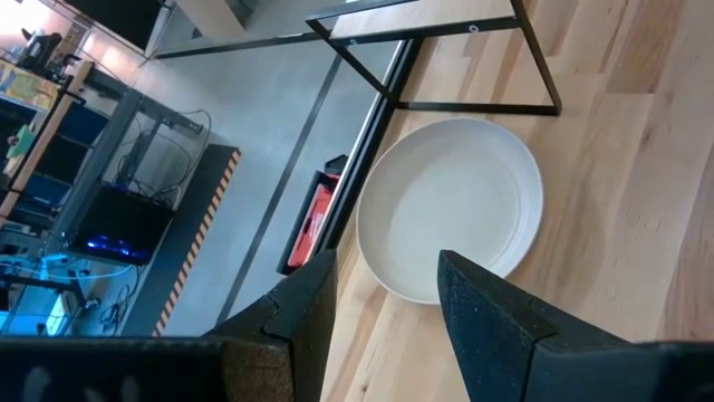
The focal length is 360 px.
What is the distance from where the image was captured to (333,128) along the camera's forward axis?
2.013 metres

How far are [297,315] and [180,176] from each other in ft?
10.591

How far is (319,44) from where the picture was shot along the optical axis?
95.28 inches

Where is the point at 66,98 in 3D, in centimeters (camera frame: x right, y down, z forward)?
(-186.6, -67.1, 227.5)

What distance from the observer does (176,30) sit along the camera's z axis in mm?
4373

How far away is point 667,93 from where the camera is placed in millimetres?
308

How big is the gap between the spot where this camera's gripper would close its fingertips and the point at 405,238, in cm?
30.2

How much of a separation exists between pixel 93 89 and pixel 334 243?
121.34 inches

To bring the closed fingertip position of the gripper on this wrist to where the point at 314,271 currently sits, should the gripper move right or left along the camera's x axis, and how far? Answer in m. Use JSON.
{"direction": "left", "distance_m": 0.021}

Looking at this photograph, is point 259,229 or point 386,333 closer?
point 386,333

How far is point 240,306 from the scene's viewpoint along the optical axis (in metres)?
1.948

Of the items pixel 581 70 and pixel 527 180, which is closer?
pixel 527 180

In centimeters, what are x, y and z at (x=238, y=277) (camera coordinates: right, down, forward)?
(-68.9, 41.7, 205.4)

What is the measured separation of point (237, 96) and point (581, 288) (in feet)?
9.758

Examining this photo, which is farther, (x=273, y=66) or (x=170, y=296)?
(x=273, y=66)

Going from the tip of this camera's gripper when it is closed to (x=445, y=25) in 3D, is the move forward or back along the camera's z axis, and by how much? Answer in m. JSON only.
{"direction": "forward", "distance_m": 0.178}

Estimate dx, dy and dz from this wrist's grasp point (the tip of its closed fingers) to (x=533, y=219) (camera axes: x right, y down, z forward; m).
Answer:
(0.142, -0.006, 0.204)

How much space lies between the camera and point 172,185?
294.2 centimetres

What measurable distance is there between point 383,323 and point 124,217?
2773 millimetres

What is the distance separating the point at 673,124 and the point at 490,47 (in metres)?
0.214

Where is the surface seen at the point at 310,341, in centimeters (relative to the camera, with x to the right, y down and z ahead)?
(-0.9, 2.6, 6.9)

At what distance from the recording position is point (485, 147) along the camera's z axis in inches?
15.00

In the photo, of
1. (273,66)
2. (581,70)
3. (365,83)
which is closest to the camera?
(581,70)

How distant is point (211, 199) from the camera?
2.509 m

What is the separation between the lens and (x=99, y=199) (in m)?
2.440

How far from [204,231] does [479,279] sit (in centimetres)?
259.3

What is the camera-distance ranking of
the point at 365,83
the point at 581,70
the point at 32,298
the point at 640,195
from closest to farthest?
the point at 640,195 → the point at 581,70 → the point at 365,83 → the point at 32,298
